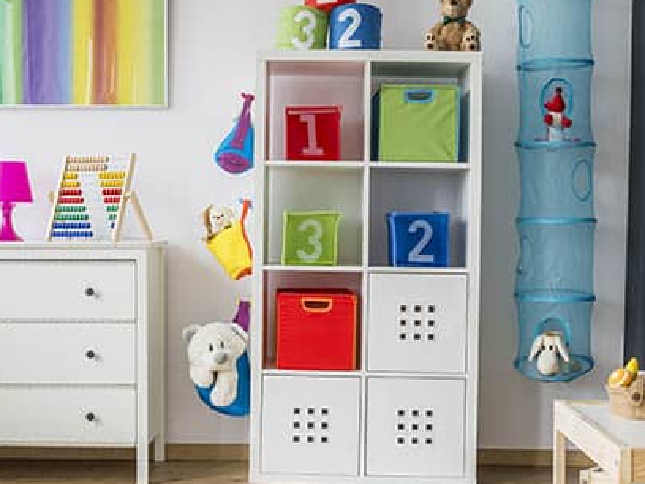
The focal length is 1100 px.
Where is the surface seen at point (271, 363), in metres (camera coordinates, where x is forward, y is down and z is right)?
(3.52, 0.39, -0.16)

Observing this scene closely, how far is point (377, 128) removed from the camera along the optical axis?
3.56m

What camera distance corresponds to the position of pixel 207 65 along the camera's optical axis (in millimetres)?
3778

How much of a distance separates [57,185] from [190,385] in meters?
0.83

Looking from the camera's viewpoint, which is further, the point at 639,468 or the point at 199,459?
the point at 199,459

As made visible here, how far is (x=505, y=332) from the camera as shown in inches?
150

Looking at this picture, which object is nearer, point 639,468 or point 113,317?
point 639,468

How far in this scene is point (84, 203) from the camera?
12.0 ft

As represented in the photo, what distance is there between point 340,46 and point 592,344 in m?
1.33

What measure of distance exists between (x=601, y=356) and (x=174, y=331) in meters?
1.47

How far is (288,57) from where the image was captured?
3439 millimetres

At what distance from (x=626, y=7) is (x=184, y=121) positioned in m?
1.55

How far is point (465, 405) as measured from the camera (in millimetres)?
3439

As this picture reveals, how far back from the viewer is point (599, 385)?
12.5 ft

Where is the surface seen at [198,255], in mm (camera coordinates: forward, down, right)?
(3805, 46, -430)

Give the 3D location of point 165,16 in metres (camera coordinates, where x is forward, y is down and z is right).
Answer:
(3.74, -0.77, -0.54)

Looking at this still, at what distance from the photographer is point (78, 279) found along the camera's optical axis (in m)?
3.41

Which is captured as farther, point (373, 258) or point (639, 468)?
point (373, 258)

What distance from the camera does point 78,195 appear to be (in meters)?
3.63

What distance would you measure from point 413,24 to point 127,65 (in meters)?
0.99

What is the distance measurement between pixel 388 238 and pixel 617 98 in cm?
94
